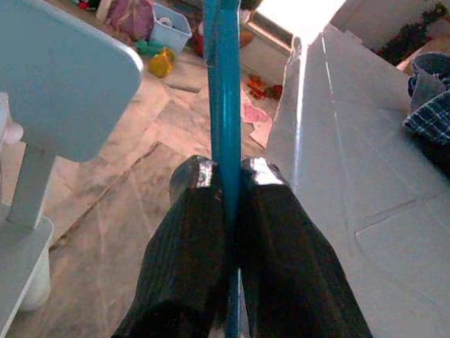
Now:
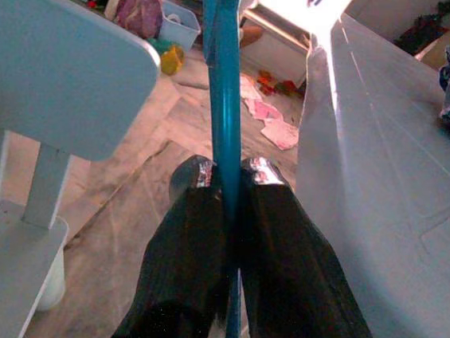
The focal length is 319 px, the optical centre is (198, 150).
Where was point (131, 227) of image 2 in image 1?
[118, 228]
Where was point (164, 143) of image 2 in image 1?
[153, 145]
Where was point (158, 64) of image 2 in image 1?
[140, 69]
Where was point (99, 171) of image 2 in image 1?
[88, 173]
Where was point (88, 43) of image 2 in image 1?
[73, 48]
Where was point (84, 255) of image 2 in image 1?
[70, 255]
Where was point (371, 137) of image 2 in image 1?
[331, 143]
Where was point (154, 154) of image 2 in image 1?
[143, 155]
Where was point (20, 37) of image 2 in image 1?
[6, 41]
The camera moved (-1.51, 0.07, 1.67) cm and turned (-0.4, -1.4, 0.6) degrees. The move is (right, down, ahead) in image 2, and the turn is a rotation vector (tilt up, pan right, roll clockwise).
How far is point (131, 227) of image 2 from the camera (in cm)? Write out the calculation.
Same point in image 1: (118, 228)
Lens distortion: small
Without the rotation = (118, 228) rotated by (0.4, 1.4, -0.6) degrees = (127, 226)
Shift in x = 127 - 131 = -4 px, too small to triangulate
Depth by eye ≈ 97.0 cm
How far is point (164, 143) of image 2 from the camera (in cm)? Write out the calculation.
Same point in image 1: (153, 145)
Lens distortion: small
Without the rotation = (153, 145) rotated by (0.4, 1.4, -0.6) degrees = (161, 143)
Shift in x = 161 - 164 = -3 px, too small to triangulate
Depth by eye ≈ 128.8 cm
